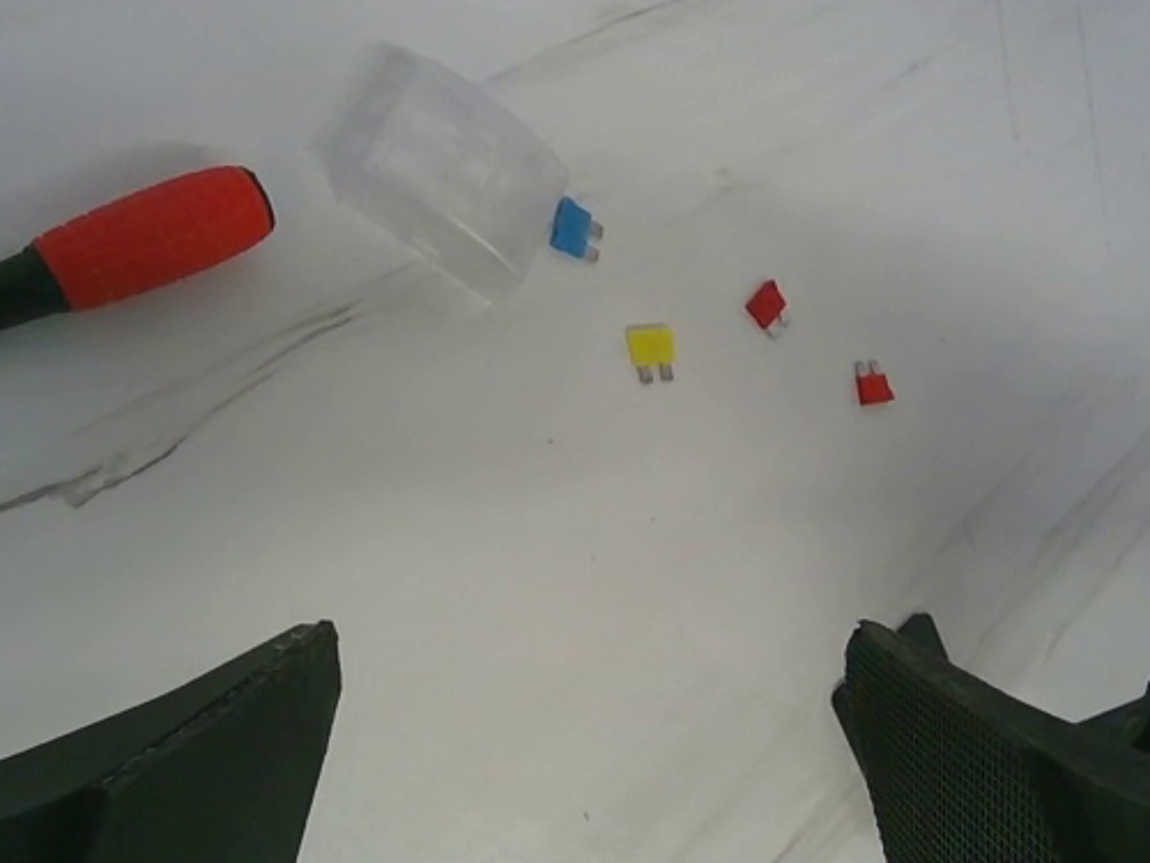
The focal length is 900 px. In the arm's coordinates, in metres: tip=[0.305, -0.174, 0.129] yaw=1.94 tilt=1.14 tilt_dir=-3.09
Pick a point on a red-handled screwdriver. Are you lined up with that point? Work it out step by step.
Red-handled screwdriver: pixel (194, 222)
Where the gripper would land if lowered vertically: (321, 648)
Gap right in the image ≈ -0.044 m
Gap up in the image ≈ 0.104 m
Image right, in the arm's axes = (cos(yaw), sin(yaw)) = (cos(1.94), sin(1.94)) = (-0.361, 0.933)
Image up, in the arm's axes = (-sin(yaw), cos(yaw)) = (-0.933, -0.361)
Move = gap right × image right + gap up × image up = -0.044 × (-0.361, 0.933) + 0.104 × (-0.933, -0.361) = (-0.081, -0.079) m
New position = tip + move = (0.305, -0.174) + (-0.081, -0.079) = (0.224, -0.253) m
Distance to move = √((-0.081)² + (-0.079)²) = 0.113 m
Lined up (within 0.02 m)? 0.113 ≥ 0.02, so no
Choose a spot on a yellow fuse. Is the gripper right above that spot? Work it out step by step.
Yellow fuse: pixel (649, 344)
Where the gripper would land if lowered vertically: (321, 648)
Gap right in the image ≈ 0.114 m
Gap up in the image ≈ 0.111 m
Image right, in the arm's axes = (cos(yaw), sin(yaw)) = (cos(1.94), sin(1.94)) = (-0.361, 0.933)
Image up, in the arm's axes = (-sin(yaw), cos(yaw)) = (-0.933, -0.361)
Move = gap right × image right + gap up × image up = 0.114 × (-0.361, 0.933) + 0.111 × (-0.933, -0.361) = (-0.145, 0.066) m
New position = tip + move = (0.305, -0.174) + (-0.145, 0.066) = (0.160, -0.108) m
Distance to move = √((-0.145)² + 0.066²) = 0.159 m
Lined up (within 0.02 m)? 0.159 ≥ 0.02, so no
